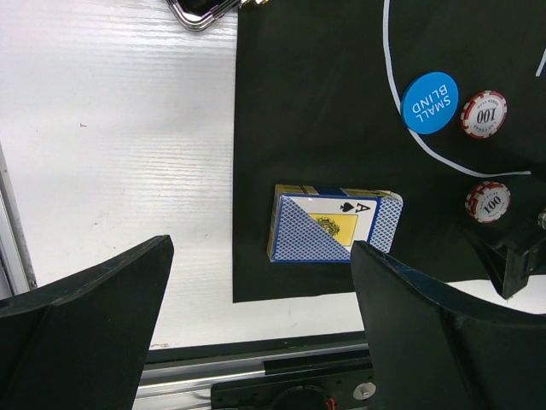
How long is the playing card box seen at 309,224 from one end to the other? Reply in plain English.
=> 11.5 centimetres.
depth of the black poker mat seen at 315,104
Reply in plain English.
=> The black poker mat seen at 315,104 sits about 26.5 centimetres away.
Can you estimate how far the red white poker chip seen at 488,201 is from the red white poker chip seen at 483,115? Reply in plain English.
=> 8.4 centimetres or so.
